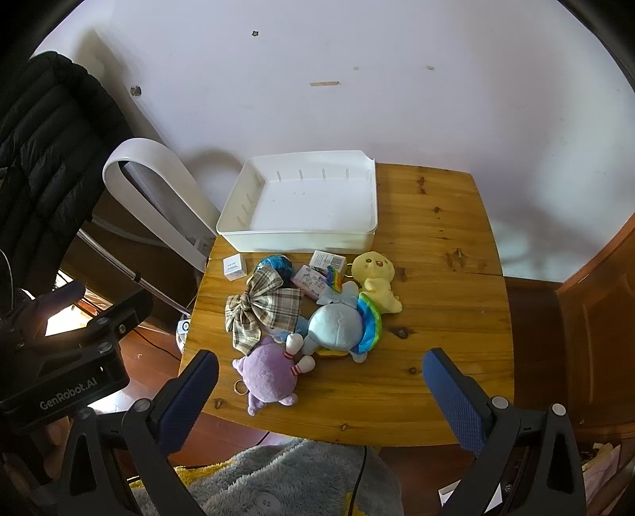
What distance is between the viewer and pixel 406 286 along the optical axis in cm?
44.3

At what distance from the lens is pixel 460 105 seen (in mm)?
370

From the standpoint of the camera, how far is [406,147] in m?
0.526

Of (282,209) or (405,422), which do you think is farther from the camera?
(282,209)

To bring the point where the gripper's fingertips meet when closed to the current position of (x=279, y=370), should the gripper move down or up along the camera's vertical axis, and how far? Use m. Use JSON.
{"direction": "down", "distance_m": 0.107}

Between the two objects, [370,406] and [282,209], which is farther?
[282,209]

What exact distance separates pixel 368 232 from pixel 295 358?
9.59 inches

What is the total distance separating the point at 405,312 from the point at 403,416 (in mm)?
185

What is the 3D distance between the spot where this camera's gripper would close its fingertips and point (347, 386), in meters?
0.294

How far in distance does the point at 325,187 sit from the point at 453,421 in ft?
1.888

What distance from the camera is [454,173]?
1.822 ft

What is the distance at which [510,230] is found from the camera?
25.09 inches

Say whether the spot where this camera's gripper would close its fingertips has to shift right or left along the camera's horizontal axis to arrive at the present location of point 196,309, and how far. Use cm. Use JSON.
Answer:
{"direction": "left", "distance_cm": 26.4}

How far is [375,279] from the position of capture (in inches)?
15.88

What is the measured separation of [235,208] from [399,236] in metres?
0.366

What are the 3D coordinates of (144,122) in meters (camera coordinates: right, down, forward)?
(-0.524, -0.456, 0.486)

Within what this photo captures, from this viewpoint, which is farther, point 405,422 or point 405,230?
point 405,230

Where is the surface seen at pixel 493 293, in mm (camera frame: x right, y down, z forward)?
(353, 37, 404)

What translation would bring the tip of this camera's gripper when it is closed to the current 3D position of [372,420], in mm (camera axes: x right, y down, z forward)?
(86, 202, 217)

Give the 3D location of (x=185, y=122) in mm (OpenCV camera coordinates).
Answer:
(-372, -425, 509)

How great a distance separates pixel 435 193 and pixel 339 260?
31.4 centimetres

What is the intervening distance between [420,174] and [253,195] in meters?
0.436

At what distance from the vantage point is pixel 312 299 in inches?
18.21

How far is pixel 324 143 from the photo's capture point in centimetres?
58.0

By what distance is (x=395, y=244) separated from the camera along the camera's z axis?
48.5 cm
